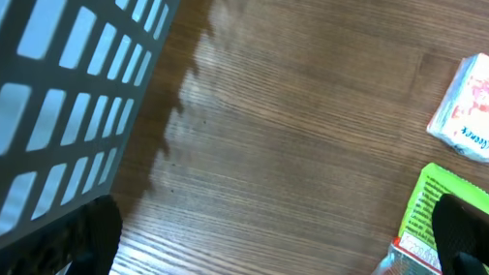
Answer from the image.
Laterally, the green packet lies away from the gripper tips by 132 millimetres to the right.
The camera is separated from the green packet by 254 millimetres.
